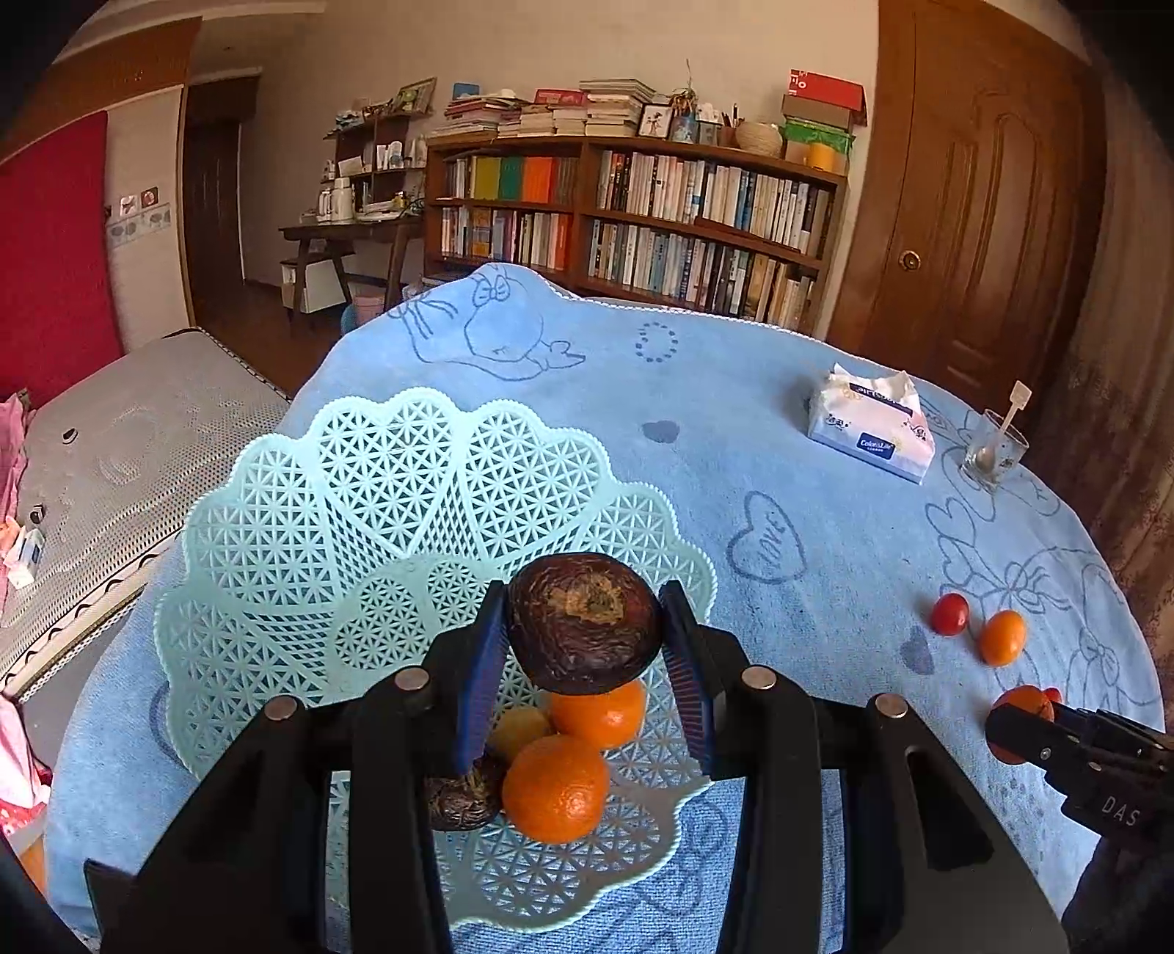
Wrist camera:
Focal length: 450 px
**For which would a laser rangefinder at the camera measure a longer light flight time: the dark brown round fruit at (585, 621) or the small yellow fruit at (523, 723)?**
The small yellow fruit

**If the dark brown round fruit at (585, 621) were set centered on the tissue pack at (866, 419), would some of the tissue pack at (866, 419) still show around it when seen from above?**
Yes

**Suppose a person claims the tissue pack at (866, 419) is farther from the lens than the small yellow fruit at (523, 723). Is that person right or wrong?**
Right

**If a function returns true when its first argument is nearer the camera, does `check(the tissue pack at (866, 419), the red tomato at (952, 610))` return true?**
No

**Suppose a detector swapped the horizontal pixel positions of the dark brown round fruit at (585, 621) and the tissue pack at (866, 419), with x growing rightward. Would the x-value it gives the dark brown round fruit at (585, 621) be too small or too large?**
Too large

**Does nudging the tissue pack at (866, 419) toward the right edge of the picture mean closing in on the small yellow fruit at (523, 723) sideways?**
No

